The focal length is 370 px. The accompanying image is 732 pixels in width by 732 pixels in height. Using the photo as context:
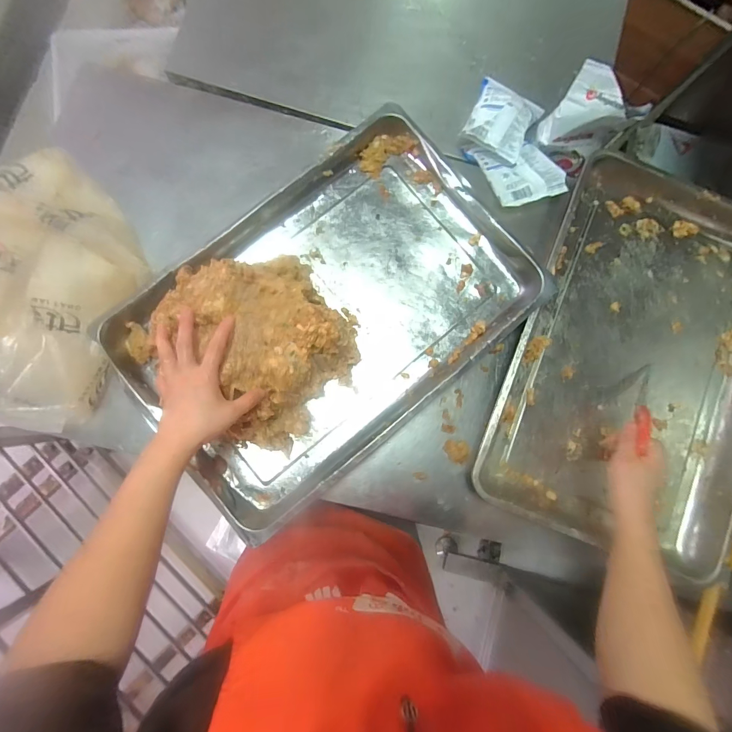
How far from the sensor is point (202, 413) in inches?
15.80

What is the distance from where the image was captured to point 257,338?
1.523 feet

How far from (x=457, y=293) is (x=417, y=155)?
0.753 feet

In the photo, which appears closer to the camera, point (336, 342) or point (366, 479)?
point (336, 342)

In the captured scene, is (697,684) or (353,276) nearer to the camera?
(697,684)

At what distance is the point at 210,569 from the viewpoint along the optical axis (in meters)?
1.141

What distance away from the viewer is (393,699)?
0.662 ft

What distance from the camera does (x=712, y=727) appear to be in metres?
0.306

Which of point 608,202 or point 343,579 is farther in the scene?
point 608,202

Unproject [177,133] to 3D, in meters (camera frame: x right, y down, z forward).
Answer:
(-0.289, -0.356, 0.568)

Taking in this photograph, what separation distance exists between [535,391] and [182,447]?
1.667 feet

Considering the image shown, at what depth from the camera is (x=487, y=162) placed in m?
0.629

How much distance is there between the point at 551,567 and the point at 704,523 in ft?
2.345

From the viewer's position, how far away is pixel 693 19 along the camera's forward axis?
1128 mm

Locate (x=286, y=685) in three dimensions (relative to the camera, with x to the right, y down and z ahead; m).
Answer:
(-0.046, 0.183, 0.212)

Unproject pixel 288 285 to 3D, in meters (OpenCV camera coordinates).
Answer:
(-0.102, -0.107, 0.488)

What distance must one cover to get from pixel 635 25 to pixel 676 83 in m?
0.232

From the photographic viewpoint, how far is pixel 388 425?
20.86 inches

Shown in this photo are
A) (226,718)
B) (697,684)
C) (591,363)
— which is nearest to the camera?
(226,718)

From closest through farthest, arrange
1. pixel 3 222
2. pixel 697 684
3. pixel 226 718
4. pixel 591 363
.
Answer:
pixel 226 718
pixel 697 684
pixel 3 222
pixel 591 363

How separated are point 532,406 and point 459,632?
1.115 meters

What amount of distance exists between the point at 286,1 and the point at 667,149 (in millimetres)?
1507

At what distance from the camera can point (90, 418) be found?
542 millimetres
